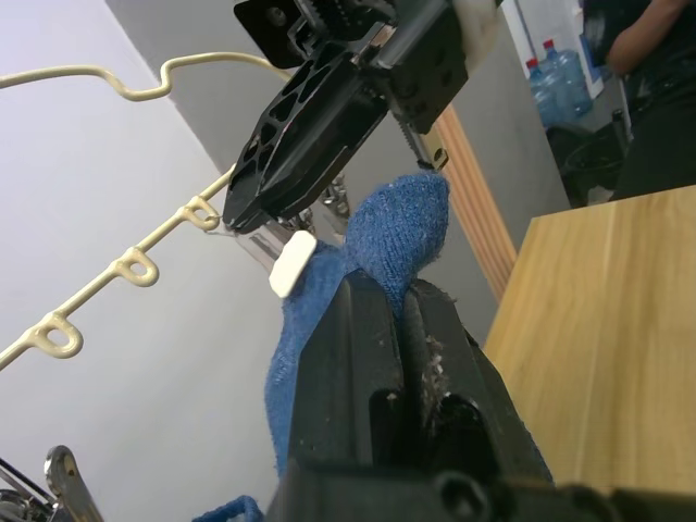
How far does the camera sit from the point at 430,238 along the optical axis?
3.75 inches

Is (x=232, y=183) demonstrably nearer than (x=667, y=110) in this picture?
Yes

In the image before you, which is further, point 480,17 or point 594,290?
point 594,290

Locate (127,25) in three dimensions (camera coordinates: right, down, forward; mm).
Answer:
(-406, -440, 792)

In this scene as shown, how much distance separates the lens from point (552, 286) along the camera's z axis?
412 mm

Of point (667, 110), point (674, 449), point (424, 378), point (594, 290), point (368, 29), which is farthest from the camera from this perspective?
point (667, 110)

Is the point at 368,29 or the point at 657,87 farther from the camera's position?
the point at 657,87

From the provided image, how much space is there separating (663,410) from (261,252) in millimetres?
285

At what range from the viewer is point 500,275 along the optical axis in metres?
0.486

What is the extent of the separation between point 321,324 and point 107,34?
977 mm

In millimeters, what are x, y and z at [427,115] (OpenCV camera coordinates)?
(28, -48, 141)

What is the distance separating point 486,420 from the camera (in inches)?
2.35

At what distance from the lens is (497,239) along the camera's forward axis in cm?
46.9

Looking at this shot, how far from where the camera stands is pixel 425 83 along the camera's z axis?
13.4cm

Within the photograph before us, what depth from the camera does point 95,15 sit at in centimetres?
80.3

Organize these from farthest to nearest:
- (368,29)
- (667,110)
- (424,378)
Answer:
1. (667,110)
2. (368,29)
3. (424,378)

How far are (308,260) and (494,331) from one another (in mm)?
327

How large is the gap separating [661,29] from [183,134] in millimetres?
988

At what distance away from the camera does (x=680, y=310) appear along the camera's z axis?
1.065 ft

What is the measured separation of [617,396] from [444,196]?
0.275 metres

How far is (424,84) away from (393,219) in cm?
6.1

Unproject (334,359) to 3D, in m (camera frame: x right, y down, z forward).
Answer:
(-0.002, 0.016, 0.067)

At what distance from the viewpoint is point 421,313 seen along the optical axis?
7.5 cm
